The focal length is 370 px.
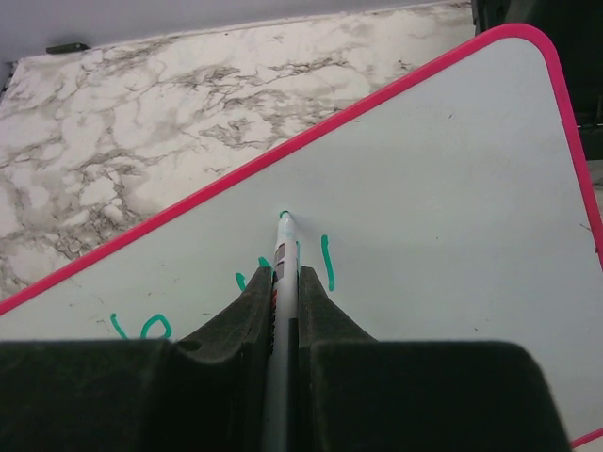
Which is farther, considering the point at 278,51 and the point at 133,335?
the point at 278,51

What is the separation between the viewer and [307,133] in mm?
177

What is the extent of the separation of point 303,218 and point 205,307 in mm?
73

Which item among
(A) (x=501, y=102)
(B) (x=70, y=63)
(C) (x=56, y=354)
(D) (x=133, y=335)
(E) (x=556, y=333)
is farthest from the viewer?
(B) (x=70, y=63)

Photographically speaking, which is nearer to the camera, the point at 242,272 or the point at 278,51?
the point at 242,272

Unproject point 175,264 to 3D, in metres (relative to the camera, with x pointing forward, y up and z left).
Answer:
(0.193, -0.019, 0.067)

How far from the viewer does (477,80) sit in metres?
0.174

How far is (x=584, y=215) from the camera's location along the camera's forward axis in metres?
0.199

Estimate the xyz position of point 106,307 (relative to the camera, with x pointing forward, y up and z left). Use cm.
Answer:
(19.7, -4.3, 10.6)

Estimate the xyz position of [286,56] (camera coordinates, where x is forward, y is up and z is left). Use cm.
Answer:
(47.3, 22.1, 2.2)

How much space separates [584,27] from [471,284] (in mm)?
153

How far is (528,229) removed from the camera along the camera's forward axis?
0.658 feet

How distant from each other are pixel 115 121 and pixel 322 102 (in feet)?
0.987

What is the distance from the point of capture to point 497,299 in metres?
0.214

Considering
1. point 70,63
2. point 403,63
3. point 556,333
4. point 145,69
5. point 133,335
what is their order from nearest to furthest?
point 133,335, point 556,333, point 403,63, point 145,69, point 70,63

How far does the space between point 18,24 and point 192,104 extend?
355 mm

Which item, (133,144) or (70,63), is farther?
(70,63)

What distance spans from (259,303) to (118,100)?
54.1 centimetres

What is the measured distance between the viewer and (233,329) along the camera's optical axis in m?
0.085

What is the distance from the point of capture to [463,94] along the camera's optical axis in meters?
0.176

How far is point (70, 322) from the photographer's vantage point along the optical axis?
7.82 inches

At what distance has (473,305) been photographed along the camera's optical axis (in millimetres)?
214

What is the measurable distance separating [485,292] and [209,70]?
0.450 meters
